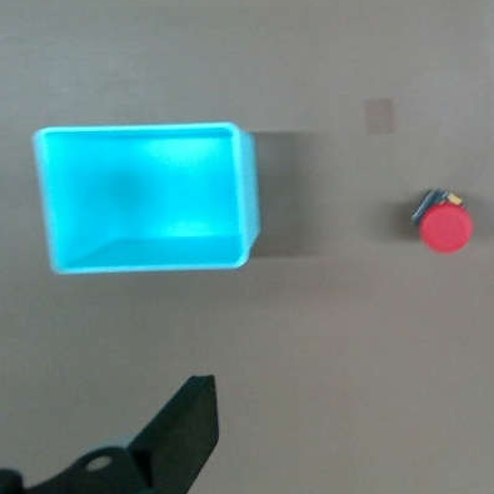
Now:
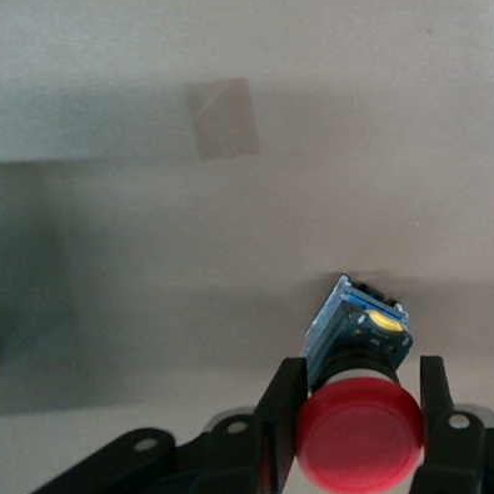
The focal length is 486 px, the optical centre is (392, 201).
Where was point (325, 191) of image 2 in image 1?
[422, 151]
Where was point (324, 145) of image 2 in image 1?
[423, 130]
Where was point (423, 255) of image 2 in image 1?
[466, 184]
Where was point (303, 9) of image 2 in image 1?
[418, 70]
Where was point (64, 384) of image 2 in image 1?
[289, 243]
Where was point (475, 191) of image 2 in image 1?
[491, 154]
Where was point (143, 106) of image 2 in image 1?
[345, 109]
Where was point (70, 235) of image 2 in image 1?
[304, 167]
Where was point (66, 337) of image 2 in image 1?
[294, 218]
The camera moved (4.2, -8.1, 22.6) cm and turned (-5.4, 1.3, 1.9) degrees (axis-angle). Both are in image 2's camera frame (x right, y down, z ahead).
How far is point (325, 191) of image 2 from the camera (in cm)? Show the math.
Match in image 1: (422, 151)
Lens distortion: small
Without the rotation = (422, 151) rotated by (5.4, -1.3, -1.9) degrees = (409, 103)
Shift in y = 103 - 191 = -88 px
Pixels from centre = 103 - 201 = -98 px
Depth = (focal length * move down - pixels from centre * move ahead) / shift = (486 * (-8.1) - (-98) * 22.6) / (-88) = (-3936.6 - (-2214.8)) / (-88) = -1721.8 / (-88) = 19.6 cm
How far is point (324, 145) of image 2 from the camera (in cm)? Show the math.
Match in image 1: (423, 130)
Lens distortion: small
Without the rotation = (423, 130) rotated by (5.4, -1.3, -1.9) degrees = (409, 82)
Shift in x = 409 - 324 = 85 px
Pixels from centre = 409 - 392 = 17 px
Depth = (focal length * move right - pixels from centre * move ahead) / shift = (486 * 4.2 - 17 * 22.6) / 85 = (2041.2 - 384.2) / 85 = 1657 / 85 = 19.5 cm
